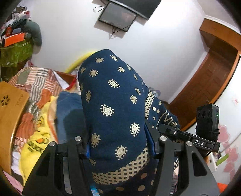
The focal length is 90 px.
Can you tell how far the spot at column 181, row 73 is from the camera (feet)? Maybe 5.6 feet.
Are the camera and the navy garment seen at column 114, row 113 separated by more than 0.4 feet? Answer yes or no. no
What distance is the spot at column 194, row 65 from the camera at (feet)? About 5.3 feet.
What's the depth to the spot at column 189, row 81 (feet)? That's 6.0 feet.
In terms of depth, which comes first from the camera: the spot at column 190, row 60 or the spot at column 180, row 88? Looks like the spot at column 190, row 60.
What depth does the camera see the spot at column 142, row 37 at (feet)? Depth: 3.5 feet.
If I drew a straight line from the spot at column 142, row 37 to the navy garment seen at column 114, row 113, how long would it be (feet)? Around 4.4 feet, point to point.
does the spot at column 98, row 105 sit further than 0.6 feet away from the lens
Answer yes or no. no
